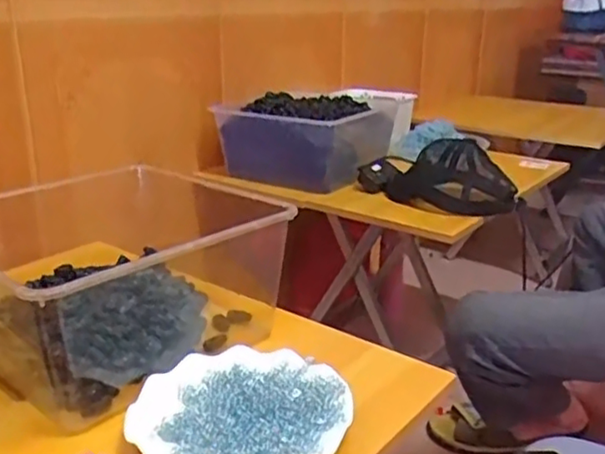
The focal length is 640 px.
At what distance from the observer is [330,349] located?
27.01 inches

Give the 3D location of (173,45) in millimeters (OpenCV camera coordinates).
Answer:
(-281, -394, 1397)

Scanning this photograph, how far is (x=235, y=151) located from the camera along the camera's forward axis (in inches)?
51.14

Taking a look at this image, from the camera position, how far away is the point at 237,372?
24.10 inches

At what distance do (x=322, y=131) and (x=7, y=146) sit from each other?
522 mm

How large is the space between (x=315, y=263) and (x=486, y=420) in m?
0.50

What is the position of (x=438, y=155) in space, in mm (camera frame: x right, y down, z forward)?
(251, -132, 1187)

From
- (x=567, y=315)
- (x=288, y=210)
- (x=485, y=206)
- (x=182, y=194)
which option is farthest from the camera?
(x=182, y=194)

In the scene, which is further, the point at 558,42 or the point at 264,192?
the point at 558,42

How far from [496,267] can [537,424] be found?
1162 millimetres

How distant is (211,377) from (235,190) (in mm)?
759

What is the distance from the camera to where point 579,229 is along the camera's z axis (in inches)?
57.24

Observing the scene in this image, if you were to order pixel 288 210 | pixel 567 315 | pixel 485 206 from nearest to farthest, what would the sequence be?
pixel 288 210 → pixel 567 315 → pixel 485 206

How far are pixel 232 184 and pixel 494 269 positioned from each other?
1399 millimetres

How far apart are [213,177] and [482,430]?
2.504 feet

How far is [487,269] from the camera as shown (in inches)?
94.54

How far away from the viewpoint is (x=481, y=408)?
1.27 m

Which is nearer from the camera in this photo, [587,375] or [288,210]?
[288,210]

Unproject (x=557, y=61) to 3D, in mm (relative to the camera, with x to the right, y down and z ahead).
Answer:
(1057, -688, 2671)

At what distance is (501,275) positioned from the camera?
2410 mm

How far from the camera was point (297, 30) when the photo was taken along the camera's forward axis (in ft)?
4.92

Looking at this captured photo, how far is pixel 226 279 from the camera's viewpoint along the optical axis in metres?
0.85

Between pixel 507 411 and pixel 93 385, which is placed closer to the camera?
pixel 93 385
